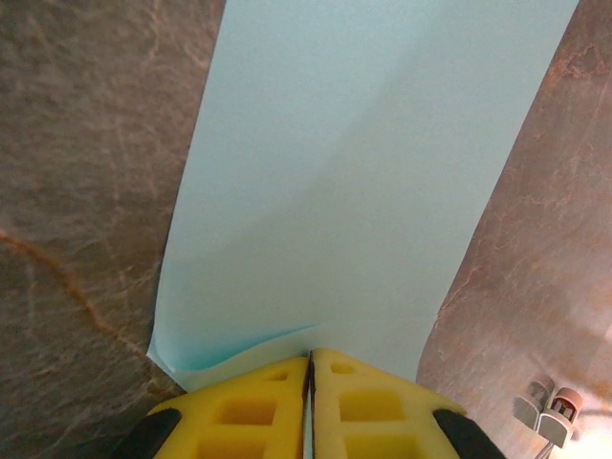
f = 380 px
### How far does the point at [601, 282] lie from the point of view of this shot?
13.5 in.

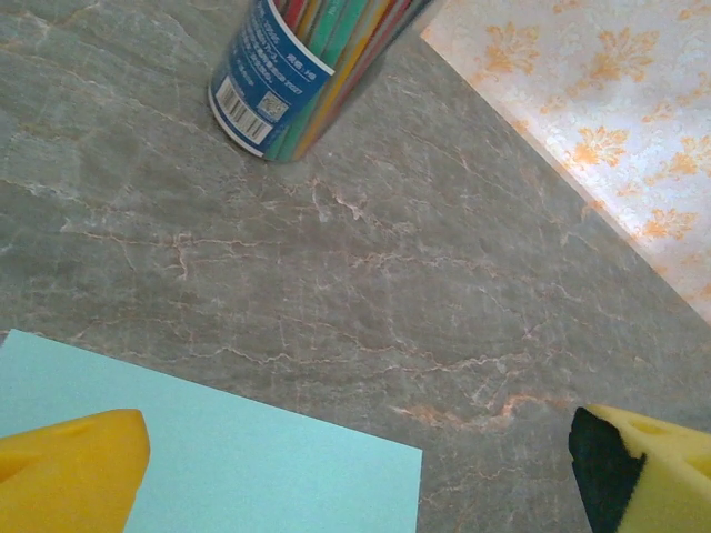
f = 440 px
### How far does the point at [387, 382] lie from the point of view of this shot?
9.4 in.

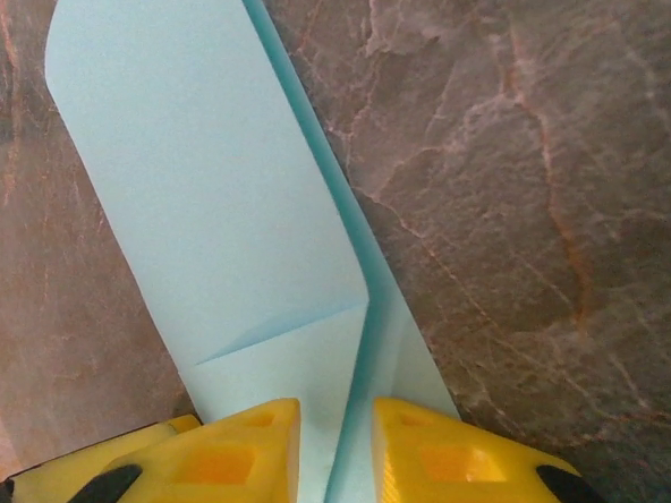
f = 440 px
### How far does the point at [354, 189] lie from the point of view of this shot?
3.2 in.

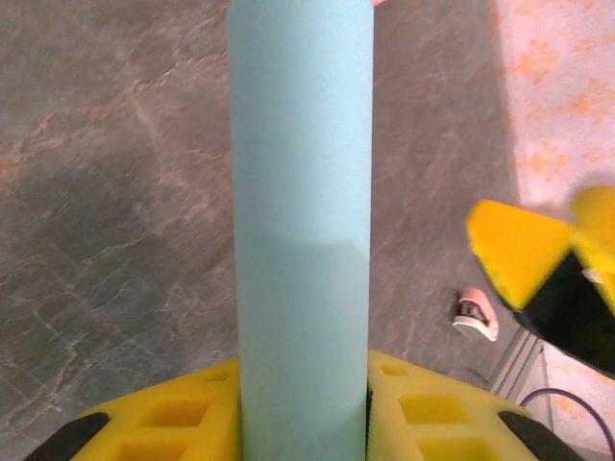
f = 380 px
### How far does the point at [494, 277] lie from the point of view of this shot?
8.5 in.

